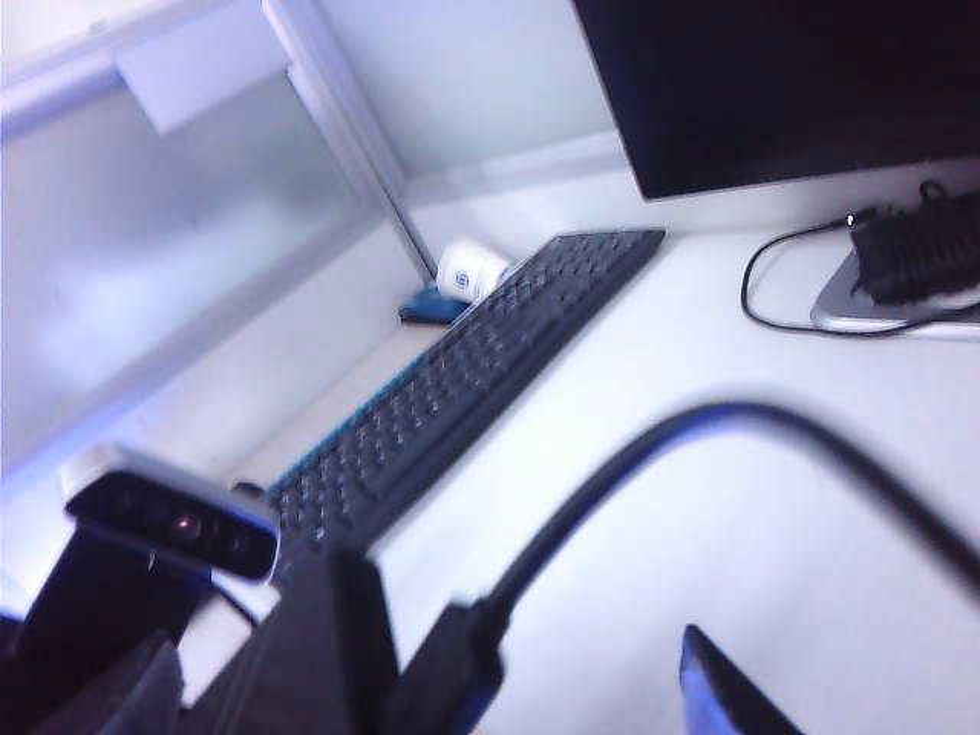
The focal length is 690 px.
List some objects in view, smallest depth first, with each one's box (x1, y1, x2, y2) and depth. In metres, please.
- black power adapter: [850, 179, 980, 305]; 0.421 m
- black computer monitor: [576, 0, 980, 198]; 0.454 m
- black keyboard: [270, 231, 663, 574]; 0.505 m
- white paper cup: [436, 239, 511, 303]; 0.800 m

